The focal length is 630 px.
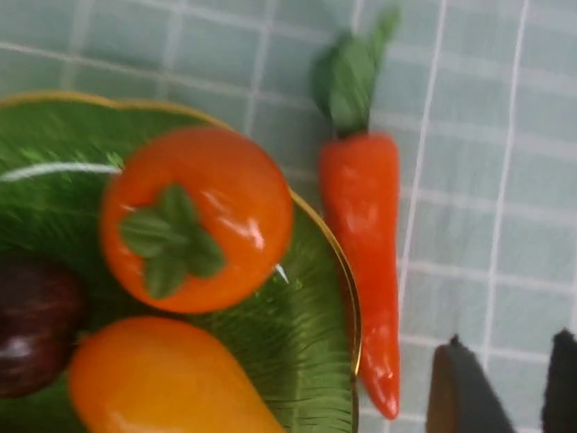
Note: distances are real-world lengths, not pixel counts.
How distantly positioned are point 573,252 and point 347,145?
0.487 ft

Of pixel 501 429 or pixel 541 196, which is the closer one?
pixel 501 429

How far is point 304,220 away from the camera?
307 mm

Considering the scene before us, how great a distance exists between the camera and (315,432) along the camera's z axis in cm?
30.2

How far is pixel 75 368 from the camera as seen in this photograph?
0.256m

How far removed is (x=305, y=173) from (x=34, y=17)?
16.8cm

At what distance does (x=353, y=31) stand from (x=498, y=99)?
9.3cm

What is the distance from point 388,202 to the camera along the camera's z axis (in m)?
0.317

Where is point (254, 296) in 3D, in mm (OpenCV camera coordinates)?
(-18, 41, 319)

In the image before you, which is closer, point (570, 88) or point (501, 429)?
point (501, 429)

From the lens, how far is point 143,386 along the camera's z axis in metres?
0.240

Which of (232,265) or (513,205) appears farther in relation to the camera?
(513,205)

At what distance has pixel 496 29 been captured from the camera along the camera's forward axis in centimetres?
38.0

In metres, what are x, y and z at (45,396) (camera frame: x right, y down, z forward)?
(-0.114, 0.084, 0.288)

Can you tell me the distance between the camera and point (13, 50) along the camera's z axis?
333mm

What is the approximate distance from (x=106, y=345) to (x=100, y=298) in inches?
2.18

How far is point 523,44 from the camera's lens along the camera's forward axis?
1.250 ft

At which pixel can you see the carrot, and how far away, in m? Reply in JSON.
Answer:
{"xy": [361, 208], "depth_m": 0.313}
